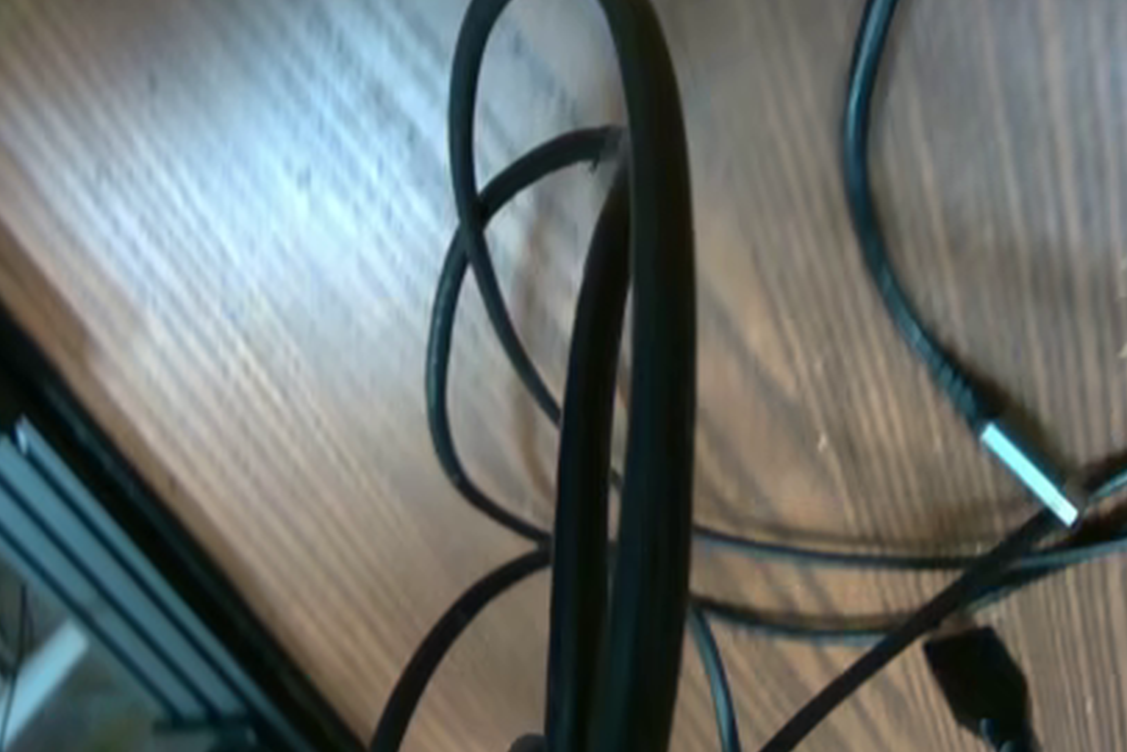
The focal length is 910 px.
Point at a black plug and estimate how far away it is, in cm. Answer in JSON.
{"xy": [981, 681], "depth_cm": 23.5}
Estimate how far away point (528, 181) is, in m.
0.189
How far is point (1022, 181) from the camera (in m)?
0.167
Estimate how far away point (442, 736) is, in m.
0.335
